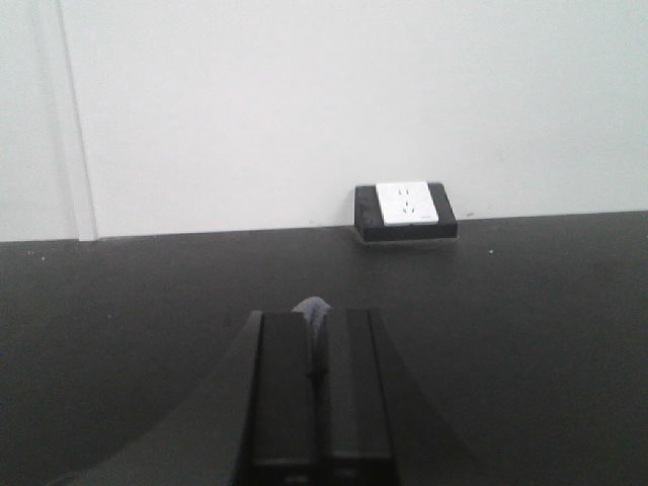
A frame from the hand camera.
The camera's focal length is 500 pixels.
1. the depth at the spot at pixel <534, 186>?
863 mm
2. does the spot at pixel <407, 458> sit closer to the lens than the spot at pixel <520, 241> does
yes
3. Work out how far the spot at pixel <210, 380> is from the camera's viewpoint.
91 mm
4. Can you tell how far the spot at pixel <500, 466> is from the camera?
342 mm
